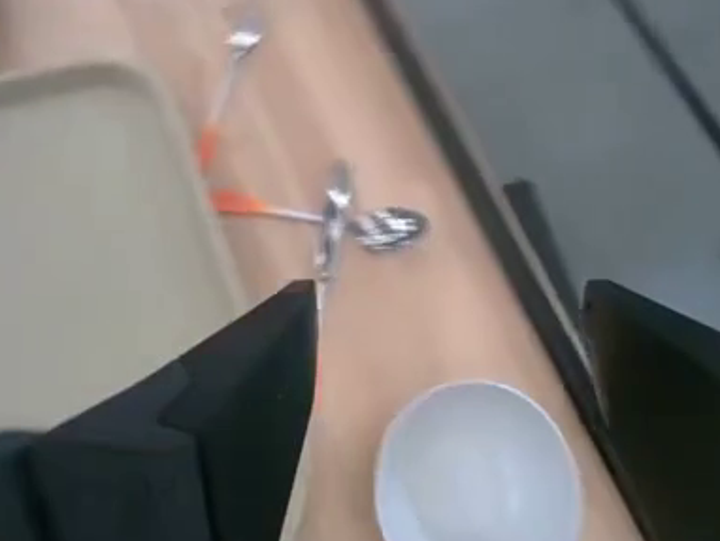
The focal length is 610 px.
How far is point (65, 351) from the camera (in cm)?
47.5
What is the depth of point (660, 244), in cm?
166.5
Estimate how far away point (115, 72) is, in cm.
56.6
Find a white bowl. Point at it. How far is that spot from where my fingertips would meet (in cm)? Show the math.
Where the fingertips would meet: at (441, 316), depth ~ 10.9 cm
White bowl: at (474, 460), depth ~ 49.1 cm
Forward = object depth - fingertip depth = 49.1 - 10.9 = 38.2 cm
Right of the fingertips ~ 6.4 cm
Down from the fingertips ~ 18.3 cm
Total distance = sqrt(forward**2 + right**2 + down**2) = sqrt(38.2**2 + 6.4**2 + 18.3**2) = 42.8 cm
